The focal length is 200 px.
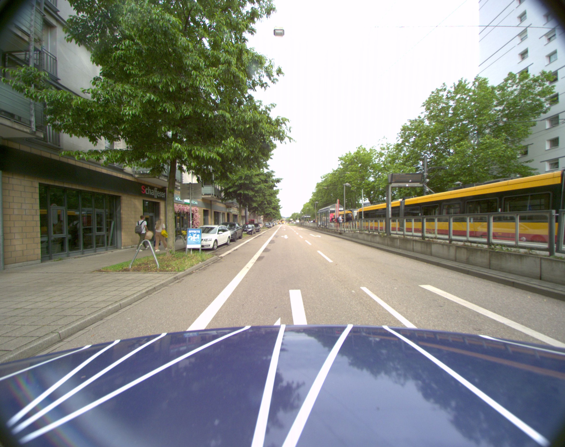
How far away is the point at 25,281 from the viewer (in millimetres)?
5646

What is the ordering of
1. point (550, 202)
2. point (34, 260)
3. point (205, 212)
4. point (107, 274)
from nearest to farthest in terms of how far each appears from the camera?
point (107, 274) < point (34, 260) < point (550, 202) < point (205, 212)

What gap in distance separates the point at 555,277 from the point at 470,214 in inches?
515

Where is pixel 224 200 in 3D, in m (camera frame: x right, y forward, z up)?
(-7.54, 25.25, 3.23)

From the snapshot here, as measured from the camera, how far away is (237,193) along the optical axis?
23201 mm

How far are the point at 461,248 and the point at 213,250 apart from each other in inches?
431

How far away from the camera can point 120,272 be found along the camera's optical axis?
6.61 meters

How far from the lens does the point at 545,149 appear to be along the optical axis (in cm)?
2609

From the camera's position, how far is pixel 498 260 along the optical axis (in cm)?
486

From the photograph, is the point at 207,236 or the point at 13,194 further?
the point at 207,236

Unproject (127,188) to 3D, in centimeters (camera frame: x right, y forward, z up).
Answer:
(-881, 1118, 209)

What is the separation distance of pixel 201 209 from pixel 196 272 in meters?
16.0

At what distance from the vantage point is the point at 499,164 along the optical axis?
82.3 ft

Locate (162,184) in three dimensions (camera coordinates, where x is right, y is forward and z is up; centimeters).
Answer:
(-820, 1342, 275)

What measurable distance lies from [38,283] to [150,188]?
886 cm

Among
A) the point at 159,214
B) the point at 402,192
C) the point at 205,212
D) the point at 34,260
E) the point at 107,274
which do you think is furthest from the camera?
the point at 402,192

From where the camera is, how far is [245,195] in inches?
875

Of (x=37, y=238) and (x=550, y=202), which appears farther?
(x=550, y=202)

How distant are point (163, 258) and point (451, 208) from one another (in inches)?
808

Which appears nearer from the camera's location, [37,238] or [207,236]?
[37,238]

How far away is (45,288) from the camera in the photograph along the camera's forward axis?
5048mm

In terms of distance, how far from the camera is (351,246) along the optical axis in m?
12.4

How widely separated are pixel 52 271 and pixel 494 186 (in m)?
19.7
